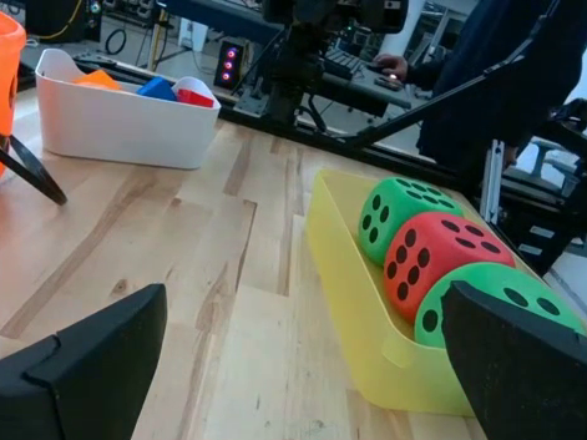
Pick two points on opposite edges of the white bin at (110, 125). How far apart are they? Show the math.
True span ≈ 18.5 cm
Opposite edges: (39, 97), (214, 134)
Span in pixels = sqrt((214 - 39)^2 + (134 - 97)^2) = 179 px
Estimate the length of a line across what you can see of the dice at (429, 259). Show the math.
True span ≈ 10.2 cm
Opposite edges: (384, 285), (484, 229)
Span in pixels = sqrt((484 - 384)^2 + (285 - 229)^2) = 115 px
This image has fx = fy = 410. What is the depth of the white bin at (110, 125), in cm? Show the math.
Distance = focal length * true span / span in pixels = 410 * 18.5 / 179 = 42.4 cm
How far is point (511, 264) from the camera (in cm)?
32.3
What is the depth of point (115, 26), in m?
5.167
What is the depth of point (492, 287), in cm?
27.3
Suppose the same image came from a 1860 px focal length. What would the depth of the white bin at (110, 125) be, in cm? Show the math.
Distance = focal length * true span / span in pixels = 1860 * 18.5 / 179 = 192.2 cm
